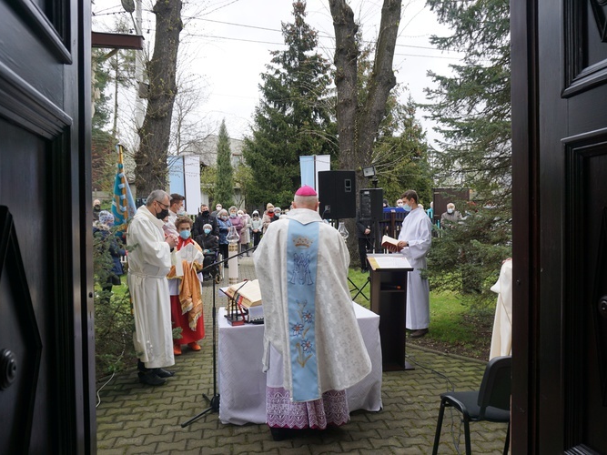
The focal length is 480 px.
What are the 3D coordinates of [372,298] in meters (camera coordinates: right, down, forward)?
(0.87, 0.89, 6.04)

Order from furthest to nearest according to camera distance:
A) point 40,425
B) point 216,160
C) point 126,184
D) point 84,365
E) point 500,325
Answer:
1. point 216,160
2. point 126,184
3. point 500,325
4. point 84,365
5. point 40,425

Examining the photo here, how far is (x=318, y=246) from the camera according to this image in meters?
3.99

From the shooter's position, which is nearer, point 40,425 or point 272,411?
point 40,425

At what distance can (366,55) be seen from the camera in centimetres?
1840

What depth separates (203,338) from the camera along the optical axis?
7.40 metres

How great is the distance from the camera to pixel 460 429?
4036 mm

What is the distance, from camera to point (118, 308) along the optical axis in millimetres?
5440

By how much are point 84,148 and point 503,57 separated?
255 inches

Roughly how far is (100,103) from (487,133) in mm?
17533

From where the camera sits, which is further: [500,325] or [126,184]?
[126,184]

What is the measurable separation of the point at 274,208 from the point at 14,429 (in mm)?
18411

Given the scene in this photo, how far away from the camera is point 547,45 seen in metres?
1.20

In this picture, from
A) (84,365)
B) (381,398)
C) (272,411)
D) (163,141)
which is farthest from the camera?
(163,141)

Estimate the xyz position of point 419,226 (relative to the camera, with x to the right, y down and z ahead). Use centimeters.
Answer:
(177, -2, 736)

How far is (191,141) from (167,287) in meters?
15.4

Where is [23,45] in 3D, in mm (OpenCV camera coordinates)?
(-499, -323, 860)

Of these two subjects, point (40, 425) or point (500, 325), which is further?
point (500, 325)

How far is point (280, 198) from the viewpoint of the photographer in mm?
32046

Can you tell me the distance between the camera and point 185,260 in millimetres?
6631

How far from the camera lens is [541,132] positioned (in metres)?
1.24

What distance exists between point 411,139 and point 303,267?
24559 mm

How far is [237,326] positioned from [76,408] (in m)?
3.12
